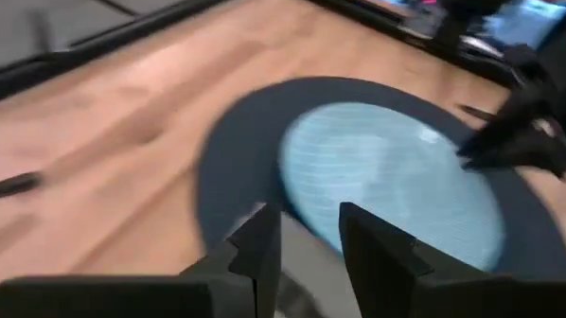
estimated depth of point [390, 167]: 313 mm
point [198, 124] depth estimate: 318 mm
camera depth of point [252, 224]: 84 mm
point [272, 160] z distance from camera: 301 mm
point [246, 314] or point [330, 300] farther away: point [330, 300]
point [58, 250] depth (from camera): 211 mm
